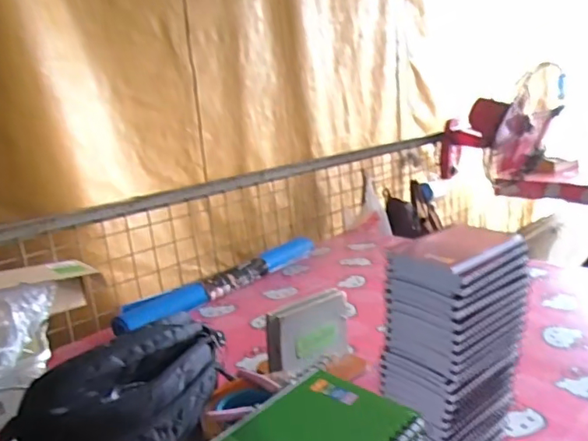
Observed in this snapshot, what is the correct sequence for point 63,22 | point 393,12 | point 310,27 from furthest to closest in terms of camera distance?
point 393,12 → point 310,27 → point 63,22

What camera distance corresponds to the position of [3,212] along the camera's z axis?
1.096 m

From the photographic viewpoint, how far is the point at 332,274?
1.274 metres

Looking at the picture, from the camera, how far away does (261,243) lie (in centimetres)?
152.4

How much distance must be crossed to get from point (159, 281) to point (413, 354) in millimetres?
826

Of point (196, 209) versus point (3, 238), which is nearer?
point (3, 238)

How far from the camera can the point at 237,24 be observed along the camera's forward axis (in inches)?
60.14

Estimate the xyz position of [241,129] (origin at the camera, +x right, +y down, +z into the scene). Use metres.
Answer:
(-0.159, -0.273, 1.580)

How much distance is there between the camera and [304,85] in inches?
68.80

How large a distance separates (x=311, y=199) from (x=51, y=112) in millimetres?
790

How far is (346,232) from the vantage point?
1671 mm

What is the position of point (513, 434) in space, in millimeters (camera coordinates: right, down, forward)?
(283, 275, 681)

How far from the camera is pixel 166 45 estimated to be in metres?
1.362

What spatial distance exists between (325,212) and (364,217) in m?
0.126

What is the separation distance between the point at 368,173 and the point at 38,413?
131.5 cm

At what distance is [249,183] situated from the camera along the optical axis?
4.570 feet

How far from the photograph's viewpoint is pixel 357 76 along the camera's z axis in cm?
194.7

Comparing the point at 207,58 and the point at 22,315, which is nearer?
the point at 22,315

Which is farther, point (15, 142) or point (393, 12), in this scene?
point (393, 12)

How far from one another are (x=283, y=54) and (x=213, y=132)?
0.375 m

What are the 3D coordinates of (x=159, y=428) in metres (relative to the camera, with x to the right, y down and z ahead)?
(-0.154, 0.238, 0.599)

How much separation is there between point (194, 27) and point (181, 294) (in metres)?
0.736

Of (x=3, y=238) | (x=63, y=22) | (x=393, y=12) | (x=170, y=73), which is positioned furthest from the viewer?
(x=393, y=12)
